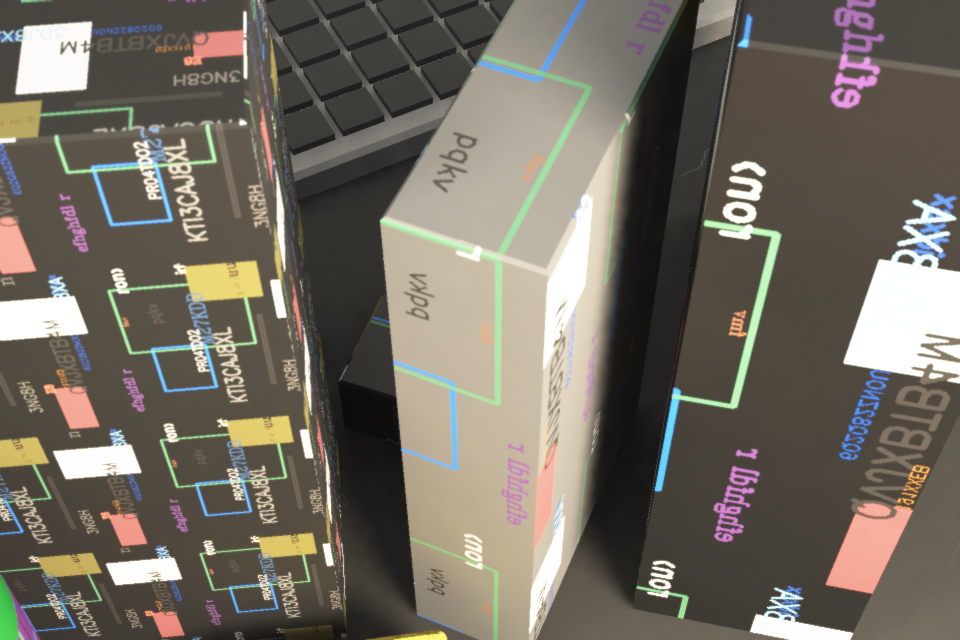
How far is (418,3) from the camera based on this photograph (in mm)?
543

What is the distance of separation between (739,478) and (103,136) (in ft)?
0.581

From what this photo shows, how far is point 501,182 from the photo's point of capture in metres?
0.278

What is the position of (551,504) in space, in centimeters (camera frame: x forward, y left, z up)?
(35.6, -1.8, -4.5)

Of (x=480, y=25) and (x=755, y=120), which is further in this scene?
(x=480, y=25)

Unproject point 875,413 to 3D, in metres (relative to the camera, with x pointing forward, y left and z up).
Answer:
(0.314, -0.086, -0.020)

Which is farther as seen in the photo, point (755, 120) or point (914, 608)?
point (914, 608)

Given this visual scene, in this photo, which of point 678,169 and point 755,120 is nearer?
point 755,120

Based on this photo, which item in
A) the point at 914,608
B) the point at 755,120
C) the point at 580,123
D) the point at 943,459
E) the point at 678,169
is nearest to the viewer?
the point at 755,120

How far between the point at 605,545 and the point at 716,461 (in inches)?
3.66

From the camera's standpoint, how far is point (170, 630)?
0.396 m

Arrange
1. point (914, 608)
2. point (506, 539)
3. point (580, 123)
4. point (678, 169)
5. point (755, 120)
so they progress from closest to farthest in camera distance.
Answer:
1. point (755, 120)
2. point (580, 123)
3. point (506, 539)
4. point (914, 608)
5. point (678, 169)

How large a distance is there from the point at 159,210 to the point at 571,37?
0.315 feet

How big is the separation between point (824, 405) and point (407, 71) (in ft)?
0.831

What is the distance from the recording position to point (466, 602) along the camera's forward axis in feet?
1.291

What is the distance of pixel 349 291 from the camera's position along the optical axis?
1.589 ft

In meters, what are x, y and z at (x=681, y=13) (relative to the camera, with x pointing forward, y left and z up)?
(0.307, -0.043, 0.065)

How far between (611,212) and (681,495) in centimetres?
8.8

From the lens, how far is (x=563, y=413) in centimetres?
32.9

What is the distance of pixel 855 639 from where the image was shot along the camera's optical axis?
410mm

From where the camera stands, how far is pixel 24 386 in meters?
0.297

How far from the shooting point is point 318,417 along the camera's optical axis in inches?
14.29

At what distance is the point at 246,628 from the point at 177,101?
19.6cm
